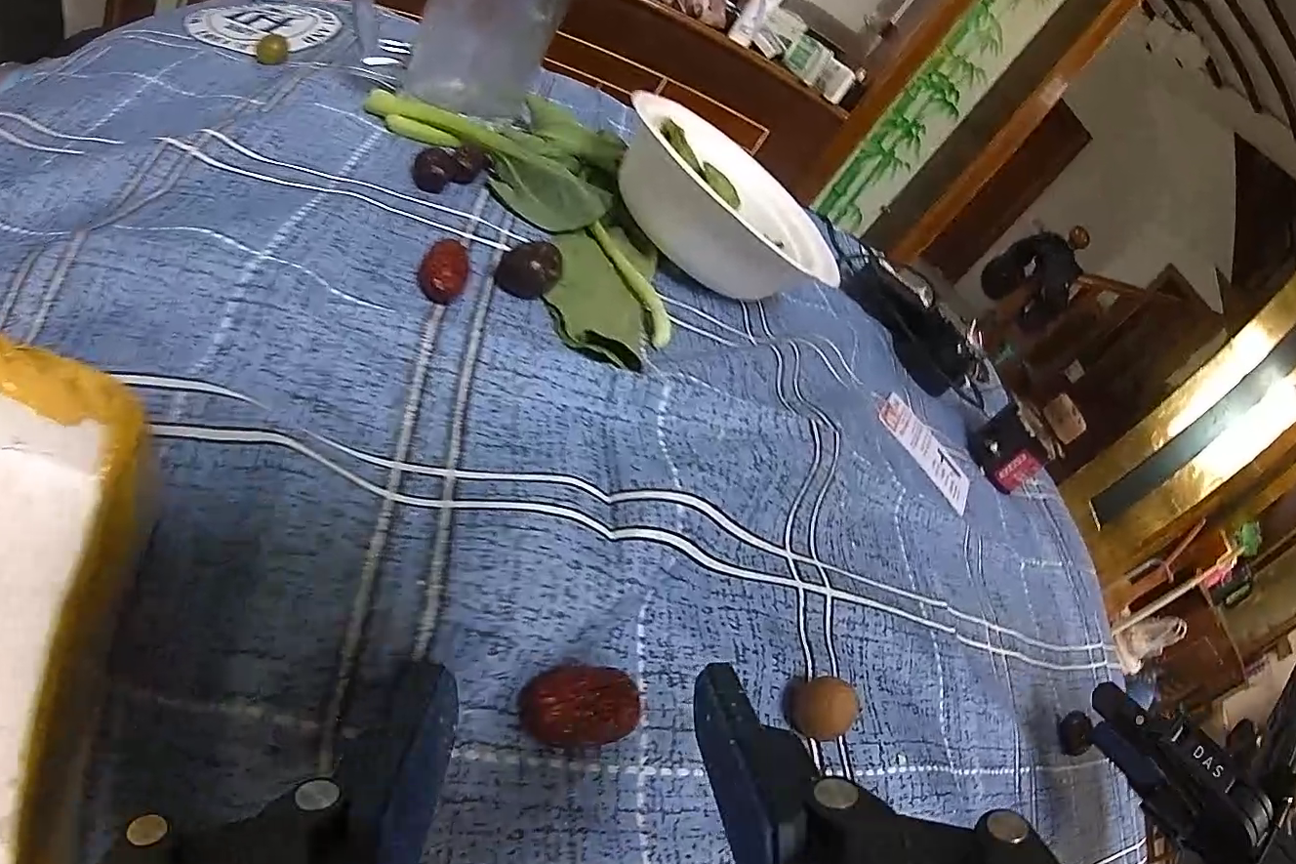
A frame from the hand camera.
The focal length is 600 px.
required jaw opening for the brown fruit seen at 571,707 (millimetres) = 20
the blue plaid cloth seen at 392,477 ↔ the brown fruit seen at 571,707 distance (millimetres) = 78
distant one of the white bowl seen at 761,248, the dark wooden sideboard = dark wooden sideboard
